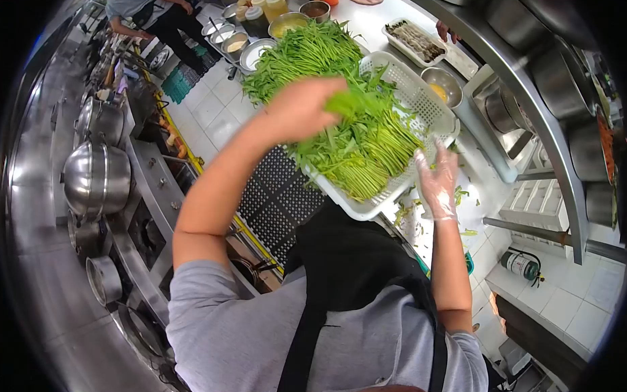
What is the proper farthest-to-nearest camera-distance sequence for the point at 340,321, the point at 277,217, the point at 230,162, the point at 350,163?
the point at 277,217 → the point at 350,163 → the point at 230,162 → the point at 340,321

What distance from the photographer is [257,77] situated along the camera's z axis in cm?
50.8

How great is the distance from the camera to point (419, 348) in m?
0.189

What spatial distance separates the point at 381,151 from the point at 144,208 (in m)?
1.149

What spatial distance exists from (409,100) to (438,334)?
2.145 ft

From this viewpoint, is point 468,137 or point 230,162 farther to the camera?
point 468,137

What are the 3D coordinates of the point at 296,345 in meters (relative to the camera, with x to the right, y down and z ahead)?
(-0.019, 0.162, 0.182)

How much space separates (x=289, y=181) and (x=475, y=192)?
4.032 feet

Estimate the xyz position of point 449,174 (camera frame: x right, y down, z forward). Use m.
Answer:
(0.290, -0.047, 0.374)

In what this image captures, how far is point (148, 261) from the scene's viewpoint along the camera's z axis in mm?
843

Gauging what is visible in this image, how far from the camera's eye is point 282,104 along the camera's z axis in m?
0.256

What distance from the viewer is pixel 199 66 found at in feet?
5.605

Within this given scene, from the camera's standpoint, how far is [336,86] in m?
0.268

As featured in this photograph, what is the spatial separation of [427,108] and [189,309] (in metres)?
0.742

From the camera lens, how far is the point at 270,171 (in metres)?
1.571

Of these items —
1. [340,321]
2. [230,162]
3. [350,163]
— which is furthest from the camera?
[350,163]

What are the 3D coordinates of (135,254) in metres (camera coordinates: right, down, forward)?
(-1.085, 0.357, 0.874)

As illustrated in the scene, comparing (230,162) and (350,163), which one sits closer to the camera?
(230,162)

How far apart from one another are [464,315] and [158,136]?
296.1 cm

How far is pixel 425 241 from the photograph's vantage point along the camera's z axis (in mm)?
609

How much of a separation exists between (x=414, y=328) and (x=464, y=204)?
0.537m

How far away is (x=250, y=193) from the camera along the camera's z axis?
1.601 metres
